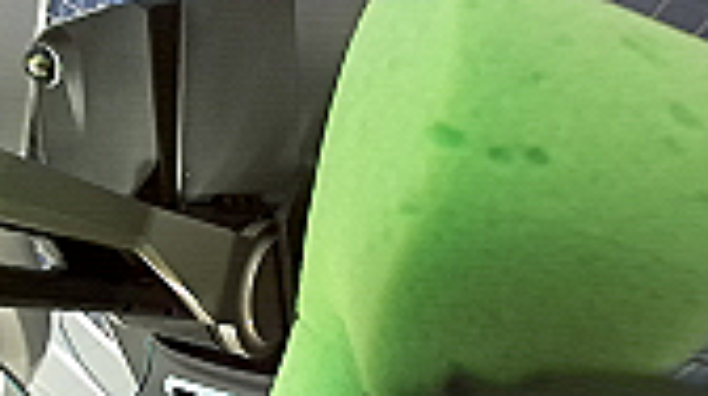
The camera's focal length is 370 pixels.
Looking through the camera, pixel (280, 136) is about 41 cm away.
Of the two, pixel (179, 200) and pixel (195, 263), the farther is pixel (179, 200).
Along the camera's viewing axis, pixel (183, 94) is 45 cm out.
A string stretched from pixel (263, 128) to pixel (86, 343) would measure 102 cm.
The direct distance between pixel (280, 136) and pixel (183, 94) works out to 15 cm.
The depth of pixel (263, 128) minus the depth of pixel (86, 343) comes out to -63 cm.
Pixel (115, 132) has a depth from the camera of 46 cm.
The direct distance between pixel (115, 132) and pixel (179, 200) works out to 12 cm.
